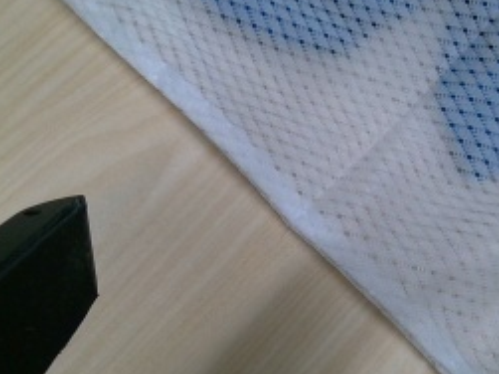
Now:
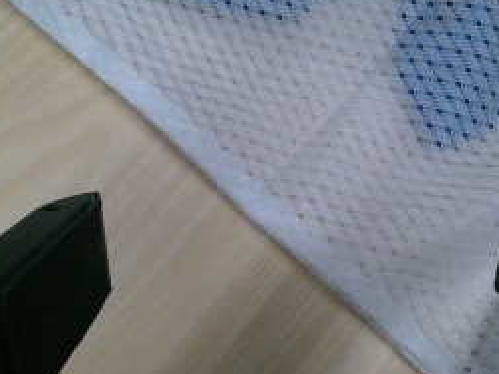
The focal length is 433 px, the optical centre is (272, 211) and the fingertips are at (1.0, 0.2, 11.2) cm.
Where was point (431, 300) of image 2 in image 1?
[467, 321]
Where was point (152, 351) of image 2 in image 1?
[202, 351]
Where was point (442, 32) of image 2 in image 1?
[482, 72]
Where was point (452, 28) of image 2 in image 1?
[492, 69]
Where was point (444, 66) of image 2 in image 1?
[484, 103]
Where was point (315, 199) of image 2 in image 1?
[360, 219]
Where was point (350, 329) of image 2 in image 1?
[389, 343]
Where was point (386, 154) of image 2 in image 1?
[427, 181]
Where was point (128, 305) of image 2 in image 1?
[182, 307]
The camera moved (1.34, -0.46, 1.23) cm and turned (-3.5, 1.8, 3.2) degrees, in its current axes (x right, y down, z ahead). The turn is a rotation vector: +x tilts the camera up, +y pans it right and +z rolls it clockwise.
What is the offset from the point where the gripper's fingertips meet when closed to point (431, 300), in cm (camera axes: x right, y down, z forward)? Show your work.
In image 1: (467, 321)
Lens distortion: small
With the camera's turn undone = (467, 321) rotated by (3.5, -1.8, -3.2) degrees = (453, 282)
Parallax in x = 453 - 431 = 22 px
Pixels from centre = 453 - 272 = 181 px
Depth = (focal length * move right - pixels from centre * move ahead) / parallax = (433 * 1.34 - 181 * 1.23) / 22 = (580.22 - 222.63) / 22 = 357.59 / 22 = 16.3 cm
Right of the camera = (x - centre x) * depth / focal length = (431 - 272) * 16.3 / 433 = 6.0 cm
Down from the camera = (y - centre y) * depth / focal length = (300 - 211) * 16.3 / 433 = 3.4 cm
From the fingertips = (right, down, depth) - fingertips = (6.0, 3.4, 16.3) - (1.0, 0.2, 11.2) = (5.0, 3.2, 5.1) cm
Would closing now pinch that exact spot? no
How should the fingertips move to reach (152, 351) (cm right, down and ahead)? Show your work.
In image 1: (202, 351)
Lens distortion: small
With the camera's turn undone = (202, 351) rotated by (3.5, -1.8, -3.2) degrees = (196, 327)
Parallax in x = 196 - 152 = 44 px
Pixels from centre = 196 - 272 = -76 px
Depth = (focal length * move right - pixels from centre * move ahead) / parallax = (433 * 1.34 - (-76) * 1.23) / 44 = (580.22 - (-93.48)) / 44 = 673.7 / 44 = 15.3 cm
Right of the camera = (x - centre x) * depth / focal length = (152 - 272) * 15.3 / 433 = -4.2 cm
Down from the camera = (y - centre y) * depth / focal length = (351 - 211) * 15.3 / 433 = 4.9 cm
From the fingertips = (right, down, depth) - fingertips = (-4.2, 4.9, 15.3) - (1.0, 0.2, 11.2) = (-5.2, 4.7, 4.1) cm
Would closing now pinch that exact spot? no
